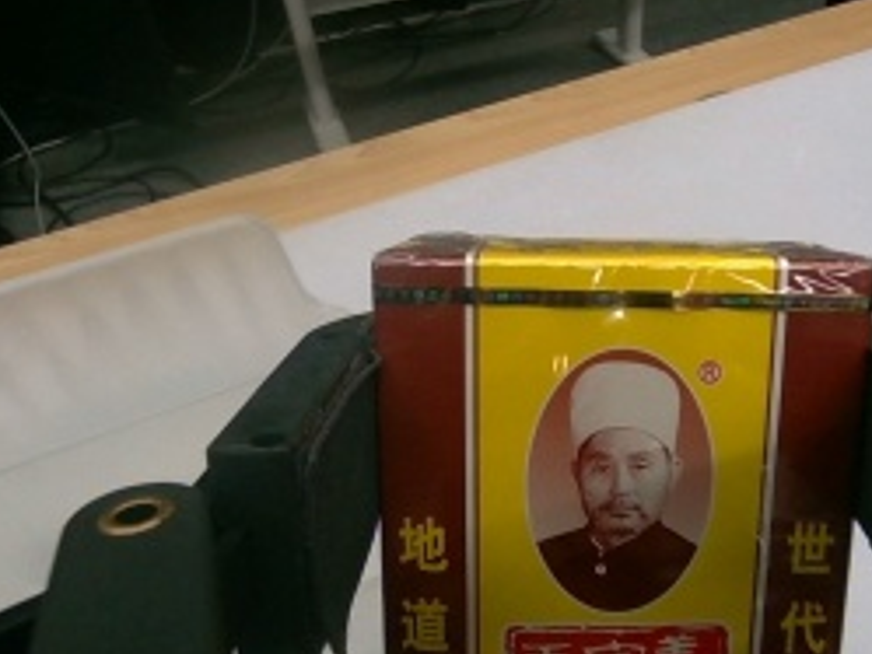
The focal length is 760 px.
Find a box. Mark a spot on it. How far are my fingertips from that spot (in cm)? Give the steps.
Where the fingertips would meet: at (604, 376), depth ≈ 11.4 cm
Box: at (625, 375), depth ≈ 8.4 cm
Forward = object depth − fingertip depth = 8.4 − 11.4 = -3.0 cm
Right of the fingertips ≈ 0.0 cm
Down from the fingertips ≈ -0.2 cm
Distance = √(forward² + right² + down²) = √((-3.0)² + 0.0² + (-0.2)²) = 3.0 cm
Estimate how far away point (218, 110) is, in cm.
161.6
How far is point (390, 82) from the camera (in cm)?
165.7
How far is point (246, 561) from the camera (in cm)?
6.7
